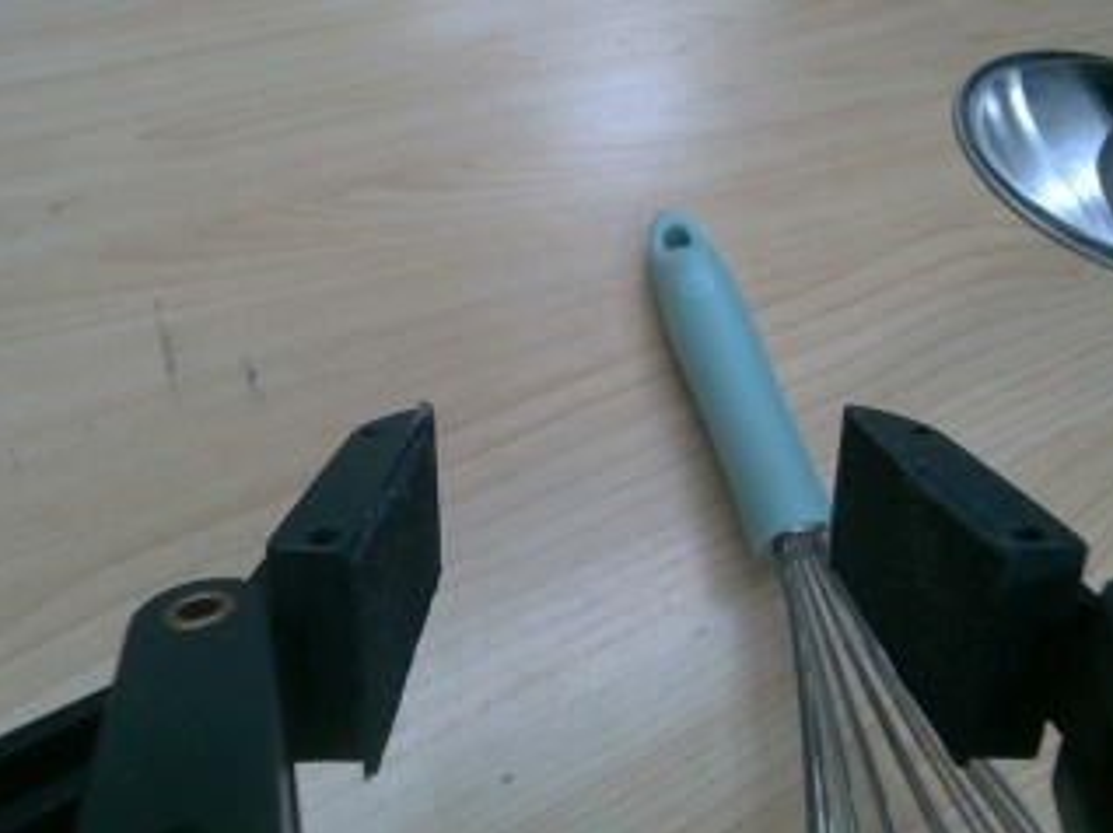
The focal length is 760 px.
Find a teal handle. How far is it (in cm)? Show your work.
Pixel: (705, 316)
Opposite edges: (694, 393), (768, 363)
Apparent span = sqrt((768 - 694)^2 + (393 - 363)^2) = 80 px
Actual span: about 2.2 cm
Depth = focal length * actual span / apparent span = 760 * 2.2 / 80 = 20.9 cm
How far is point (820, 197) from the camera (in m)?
0.29
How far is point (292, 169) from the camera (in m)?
0.27
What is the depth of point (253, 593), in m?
0.07
